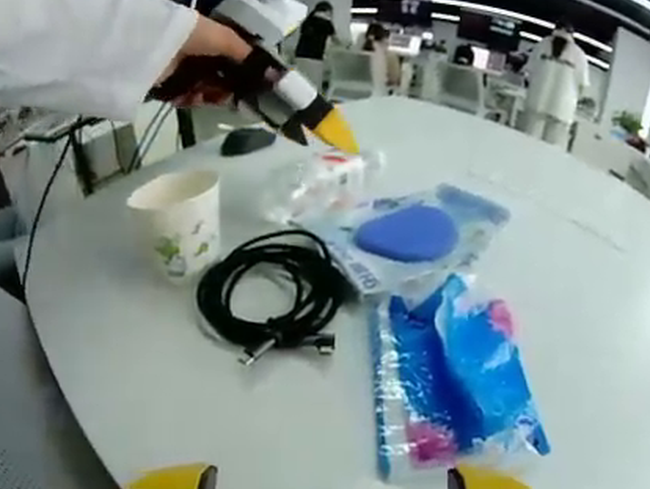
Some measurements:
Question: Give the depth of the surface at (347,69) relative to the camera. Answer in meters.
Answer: Estimated at 2.721 m.

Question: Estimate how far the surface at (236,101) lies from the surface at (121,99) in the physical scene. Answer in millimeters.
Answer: Approximately 109 mm.

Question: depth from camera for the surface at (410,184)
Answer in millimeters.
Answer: Roughly 436 mm from the viewpoint.

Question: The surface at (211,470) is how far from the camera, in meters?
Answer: Somewhere near 0.087 m.

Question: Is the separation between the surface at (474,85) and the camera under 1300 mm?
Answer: no

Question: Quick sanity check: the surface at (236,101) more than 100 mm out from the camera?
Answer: yes

